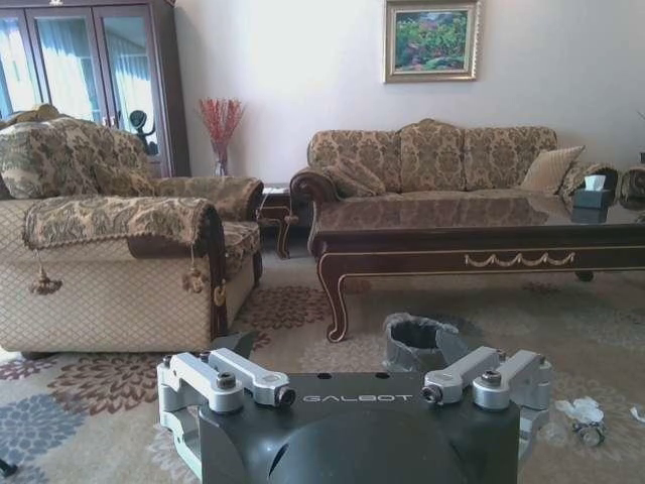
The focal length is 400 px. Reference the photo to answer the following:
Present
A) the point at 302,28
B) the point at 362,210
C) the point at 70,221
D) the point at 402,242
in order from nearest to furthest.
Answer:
the point at 70,221, the point at 402,242, the point at 362,210, the point at 302,28

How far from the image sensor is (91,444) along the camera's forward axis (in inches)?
46.21

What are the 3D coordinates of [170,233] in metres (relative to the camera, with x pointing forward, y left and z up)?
(1.324, 0.514, 0.046)

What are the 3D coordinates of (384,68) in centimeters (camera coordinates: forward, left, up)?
(342.4, -51.8, 155.1)

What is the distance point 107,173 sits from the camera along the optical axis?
1.774 m

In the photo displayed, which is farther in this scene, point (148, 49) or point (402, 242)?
point (148, 49)

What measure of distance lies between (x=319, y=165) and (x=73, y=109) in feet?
6.779

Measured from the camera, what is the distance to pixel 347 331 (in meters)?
1.751

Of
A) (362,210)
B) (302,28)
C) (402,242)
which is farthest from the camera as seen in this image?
(302,28)

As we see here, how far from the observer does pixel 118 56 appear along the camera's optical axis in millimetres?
3114

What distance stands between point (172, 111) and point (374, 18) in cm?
186.7

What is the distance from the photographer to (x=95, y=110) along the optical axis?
322.0 centimetres

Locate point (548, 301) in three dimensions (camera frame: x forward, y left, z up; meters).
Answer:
(2.105, -1.195, -0.292)

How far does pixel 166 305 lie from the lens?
153.6cm

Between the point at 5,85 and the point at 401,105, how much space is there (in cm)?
326.3

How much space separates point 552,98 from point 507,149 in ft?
2.433

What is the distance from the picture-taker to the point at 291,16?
3.347 metres

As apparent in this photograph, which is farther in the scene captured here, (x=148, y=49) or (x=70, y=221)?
(x=148, y=49)

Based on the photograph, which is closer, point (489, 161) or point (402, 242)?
point (402, 242)

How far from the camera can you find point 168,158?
3251 millimetres

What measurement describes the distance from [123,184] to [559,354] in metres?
2.030

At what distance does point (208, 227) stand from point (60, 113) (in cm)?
101.9

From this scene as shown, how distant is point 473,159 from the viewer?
3285 mm
